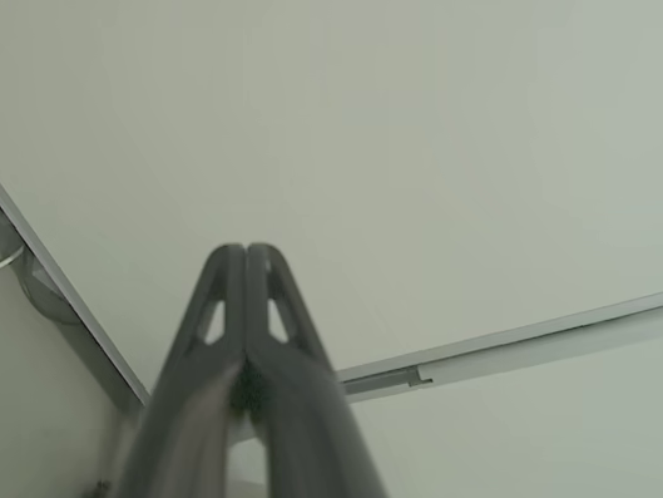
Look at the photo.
Input: Pick the farther one: point (x=371, y=141) or point (x=508, y=376).
Output: Point (x=508, y=376).
Input: Which is more close to camera, point (x=391, y=24) or point (x=323, y=272)?
Output: Point (x=391, y=24).
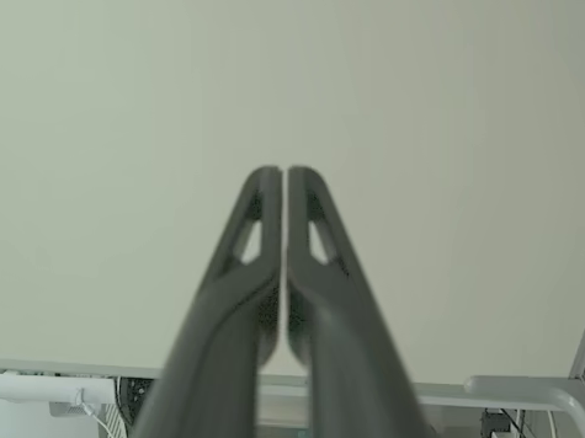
Input: Pick the farther one: point (x=525, y=90) or point (x=143, y=368).
Output: Point (x=143, y=368).
Input: Which is more close to camera, point (x=144, y=78) or point (x=129, y=367)?
Output: Point (x=144, y=78).
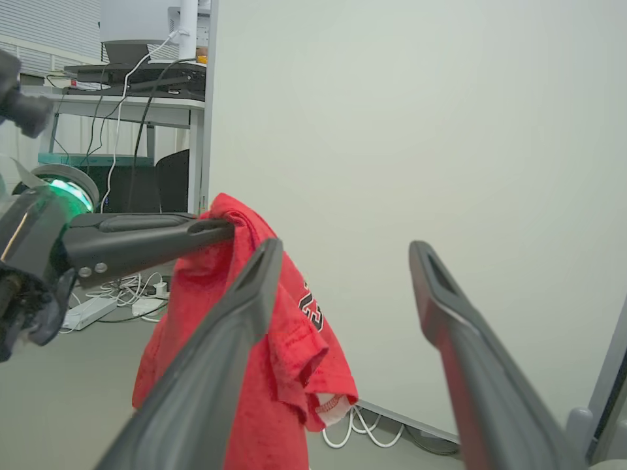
Input: Pick the farther one: point (x=622, y=357) or point (x=135, y=324).
Output: Point (x=135, y=324).
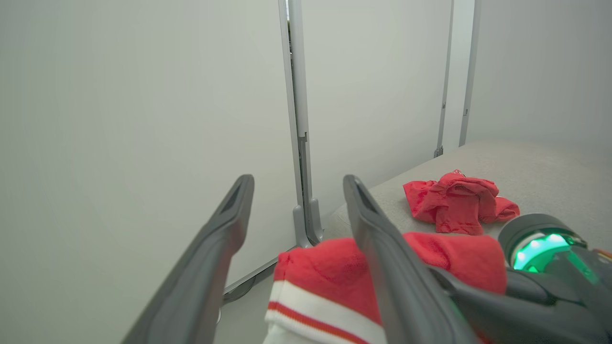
Input: Pick the farther one: point (x=363, y=121) or point (x=216, y=102).
Output: Point (x=363, y=121).
